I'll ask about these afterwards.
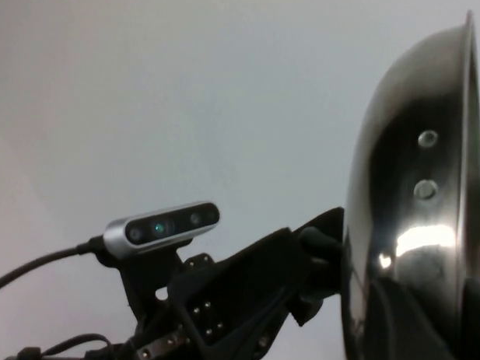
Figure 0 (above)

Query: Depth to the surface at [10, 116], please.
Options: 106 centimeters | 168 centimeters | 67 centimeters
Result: 67 centimeters
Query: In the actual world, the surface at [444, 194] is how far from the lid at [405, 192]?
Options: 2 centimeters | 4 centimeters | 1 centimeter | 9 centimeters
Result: 1 centimeter
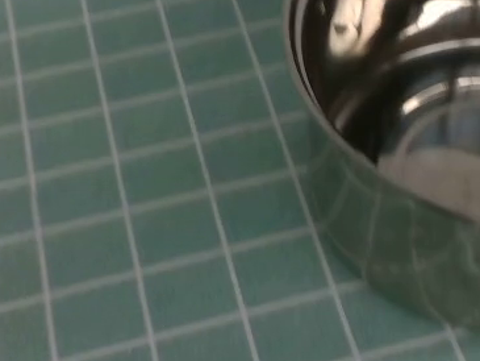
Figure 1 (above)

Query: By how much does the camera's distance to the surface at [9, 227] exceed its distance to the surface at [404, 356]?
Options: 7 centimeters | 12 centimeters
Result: 7 centimeters
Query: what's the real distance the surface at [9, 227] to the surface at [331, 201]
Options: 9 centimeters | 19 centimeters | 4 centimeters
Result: 19 centimeters
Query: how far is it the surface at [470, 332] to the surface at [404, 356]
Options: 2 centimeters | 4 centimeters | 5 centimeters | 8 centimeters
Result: 4 centimeters
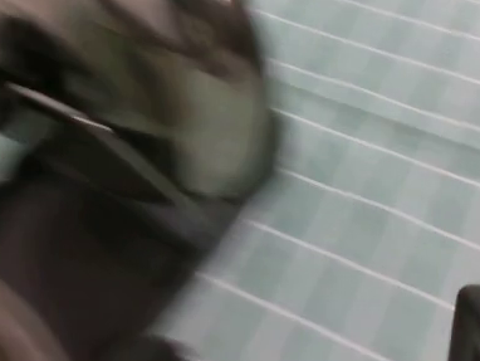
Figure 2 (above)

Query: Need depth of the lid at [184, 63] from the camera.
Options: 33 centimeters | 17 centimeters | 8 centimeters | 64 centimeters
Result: 33 centimeters
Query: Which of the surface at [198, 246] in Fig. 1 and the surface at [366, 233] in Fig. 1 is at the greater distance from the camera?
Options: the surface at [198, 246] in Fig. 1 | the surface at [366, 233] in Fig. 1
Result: the surface at [198, 246] in Fig. 1
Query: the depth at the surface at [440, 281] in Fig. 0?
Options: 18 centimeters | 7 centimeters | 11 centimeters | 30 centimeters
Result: 11 centimeters
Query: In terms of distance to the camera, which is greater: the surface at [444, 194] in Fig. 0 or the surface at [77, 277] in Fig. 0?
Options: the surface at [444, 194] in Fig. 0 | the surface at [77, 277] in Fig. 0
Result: the surface at [77, 277] in Fig. 0
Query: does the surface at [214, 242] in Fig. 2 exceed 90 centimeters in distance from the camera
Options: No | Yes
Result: No
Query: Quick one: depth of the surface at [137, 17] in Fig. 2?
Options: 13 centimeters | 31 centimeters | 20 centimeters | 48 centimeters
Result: 31 centimeters
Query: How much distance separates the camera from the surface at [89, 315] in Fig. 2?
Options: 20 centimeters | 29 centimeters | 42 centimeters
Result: 42 centimeters
